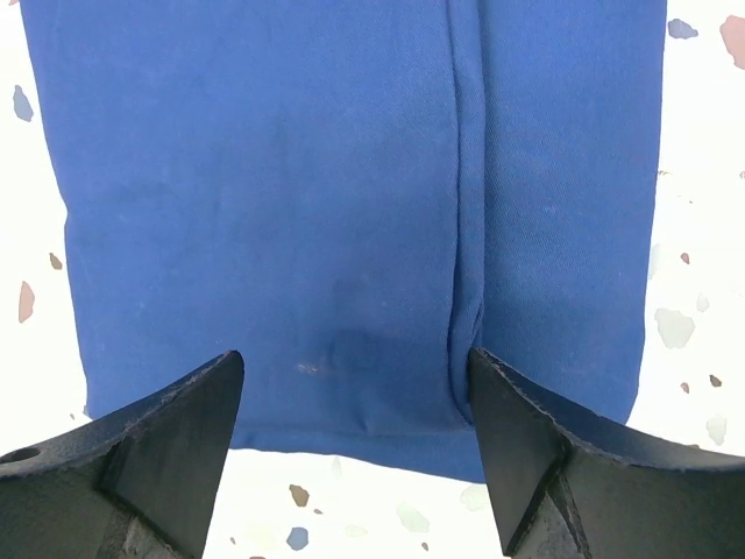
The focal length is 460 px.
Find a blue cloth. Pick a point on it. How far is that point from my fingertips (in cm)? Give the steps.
Where the fingertips would meet: pixel (354, 358), depth ≈ 14.8 cm
Blue cloth: pixel (347, 192), depth ≈ 16.6 cm
Forward = object depth − fingertip depth = 16.6 − 14.8 = 1.8 cm
Right of the fingertips ≈ -0.4 cm
Down from the fingertips ≈ -5.7 cm
Total distance = √(forward² + right² + down²) = √(1.8² + (-0.4)² + (-5.7)²) = 6.0 cm
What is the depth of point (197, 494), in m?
0.109
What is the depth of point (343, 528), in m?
0.242
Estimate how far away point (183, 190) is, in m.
0.190
